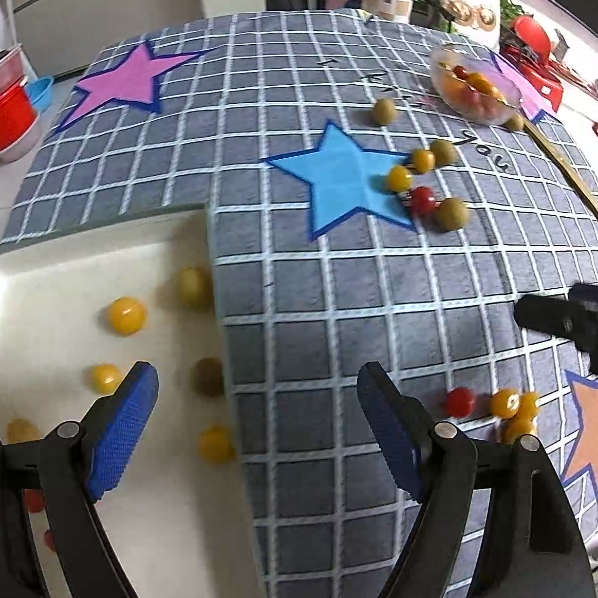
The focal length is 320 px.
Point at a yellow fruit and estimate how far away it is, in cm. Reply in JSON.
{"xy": [126, 314], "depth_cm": 18.3}
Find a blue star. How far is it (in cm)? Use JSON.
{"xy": [343, 174], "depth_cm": 24.2}
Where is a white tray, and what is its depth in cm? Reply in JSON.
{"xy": [178, 520], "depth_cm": 14.6}
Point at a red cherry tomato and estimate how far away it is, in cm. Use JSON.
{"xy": [460, 402], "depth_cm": 15.2}
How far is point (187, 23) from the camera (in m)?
0.40
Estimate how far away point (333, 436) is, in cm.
16.6
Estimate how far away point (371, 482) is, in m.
0.15
